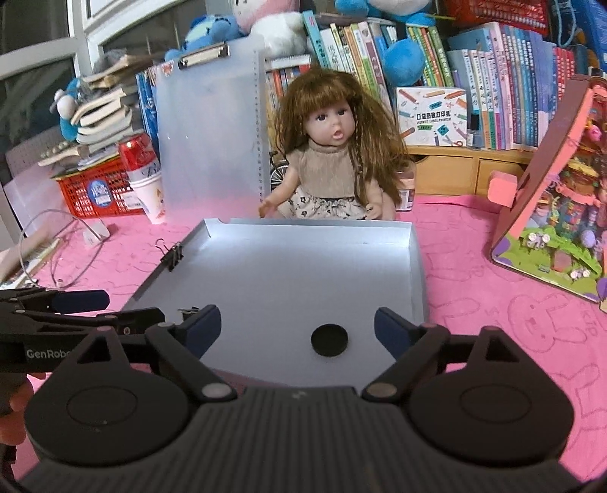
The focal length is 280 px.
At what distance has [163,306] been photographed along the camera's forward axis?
307 mm

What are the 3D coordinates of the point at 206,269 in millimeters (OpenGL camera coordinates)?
(-124, -38, -360)

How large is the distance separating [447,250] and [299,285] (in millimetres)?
197

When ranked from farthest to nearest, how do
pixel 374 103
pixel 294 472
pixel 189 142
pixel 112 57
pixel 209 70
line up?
1. pixel 112 57
2. pixel 189 142
3. pixel 209 70
4. pixel 374 103
5. pixel 294 472

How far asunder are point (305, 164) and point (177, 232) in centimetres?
25.4

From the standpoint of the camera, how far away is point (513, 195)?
27.4 cm

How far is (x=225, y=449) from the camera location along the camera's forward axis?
0.04 m

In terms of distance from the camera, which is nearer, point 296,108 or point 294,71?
point 296,108

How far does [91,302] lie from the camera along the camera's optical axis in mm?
198

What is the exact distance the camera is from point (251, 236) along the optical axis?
1.320 ft

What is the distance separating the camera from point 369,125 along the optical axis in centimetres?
35.6

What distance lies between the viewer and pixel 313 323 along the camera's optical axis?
0.892 feet

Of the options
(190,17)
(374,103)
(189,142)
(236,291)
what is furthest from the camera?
(190,17)

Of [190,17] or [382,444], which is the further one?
[190,17]

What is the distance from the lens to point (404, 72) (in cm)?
35.5

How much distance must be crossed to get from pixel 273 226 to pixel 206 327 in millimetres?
286

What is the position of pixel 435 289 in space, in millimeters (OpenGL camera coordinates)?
(151, -53, -286)

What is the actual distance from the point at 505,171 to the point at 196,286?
51.0 cm

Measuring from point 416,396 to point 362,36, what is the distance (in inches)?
20.39

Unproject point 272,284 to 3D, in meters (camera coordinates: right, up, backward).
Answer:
(-0.031, -0.050, -0.324)

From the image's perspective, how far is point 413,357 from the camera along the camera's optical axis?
0.07 m

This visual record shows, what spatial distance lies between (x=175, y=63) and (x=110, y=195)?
0.36 meters
